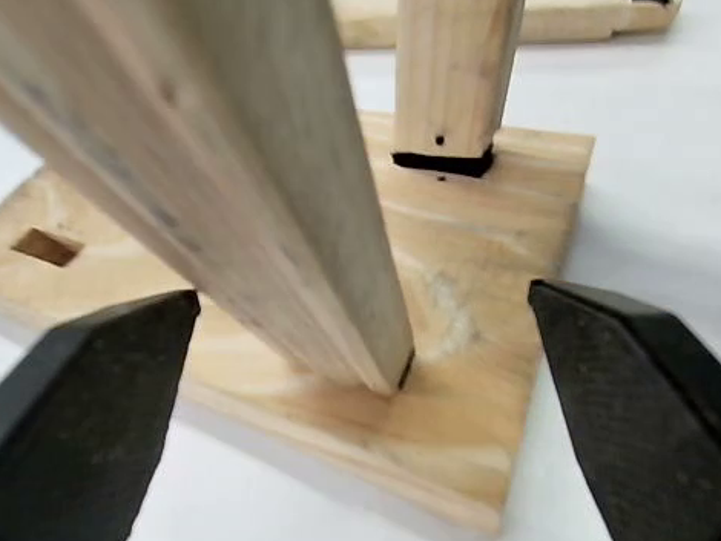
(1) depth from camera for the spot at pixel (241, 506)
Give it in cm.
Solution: approx. 14.4 cm
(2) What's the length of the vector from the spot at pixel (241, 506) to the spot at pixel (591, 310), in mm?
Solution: approx. 121 mm
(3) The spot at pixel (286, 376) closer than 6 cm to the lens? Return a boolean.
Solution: false
